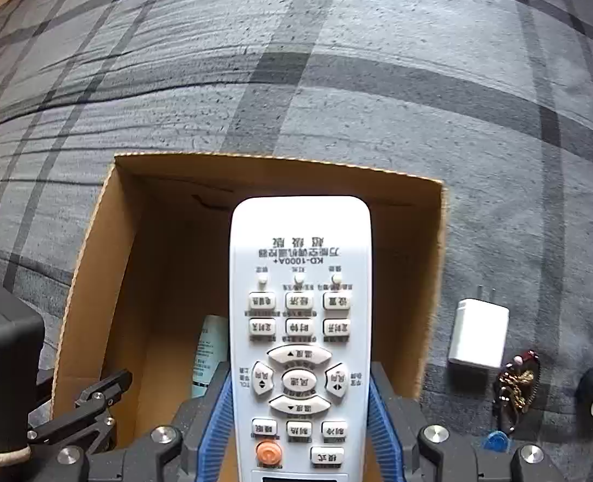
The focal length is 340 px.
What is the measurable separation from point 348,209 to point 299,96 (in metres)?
0.258

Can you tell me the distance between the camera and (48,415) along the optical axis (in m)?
0.262

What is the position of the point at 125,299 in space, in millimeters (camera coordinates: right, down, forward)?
(-133, 42, 234)

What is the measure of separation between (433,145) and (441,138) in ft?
0.045

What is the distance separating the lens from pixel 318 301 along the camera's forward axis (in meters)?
0.104

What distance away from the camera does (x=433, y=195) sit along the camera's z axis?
0.169 meters

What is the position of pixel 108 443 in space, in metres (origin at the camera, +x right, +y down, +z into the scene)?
(-0.116, 0.118, 0.152)

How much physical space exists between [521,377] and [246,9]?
541mm

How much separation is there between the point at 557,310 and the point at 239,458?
0.936 ft

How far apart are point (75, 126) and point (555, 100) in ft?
2.063

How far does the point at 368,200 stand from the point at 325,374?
0.379 ft

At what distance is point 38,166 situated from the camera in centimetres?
37.9

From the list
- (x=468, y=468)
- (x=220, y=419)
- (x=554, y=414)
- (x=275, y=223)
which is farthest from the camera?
(x=554, y=414)

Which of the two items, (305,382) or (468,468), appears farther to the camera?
(305,382)

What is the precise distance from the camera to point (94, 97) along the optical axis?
40.1cm

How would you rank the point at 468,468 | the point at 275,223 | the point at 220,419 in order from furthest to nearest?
the point at 275,223, the point at 220,419, the point at 468,468

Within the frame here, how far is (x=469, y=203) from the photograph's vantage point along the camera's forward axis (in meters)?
0.270

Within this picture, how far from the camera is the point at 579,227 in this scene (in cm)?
24.5

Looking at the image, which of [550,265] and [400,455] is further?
[550,265]

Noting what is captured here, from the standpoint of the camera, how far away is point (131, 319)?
24.5 centimetres

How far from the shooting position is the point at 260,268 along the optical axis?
0.107 meters

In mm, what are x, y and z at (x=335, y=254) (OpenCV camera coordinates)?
(12, 4, 105)

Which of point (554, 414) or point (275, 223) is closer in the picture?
point (275, 223)
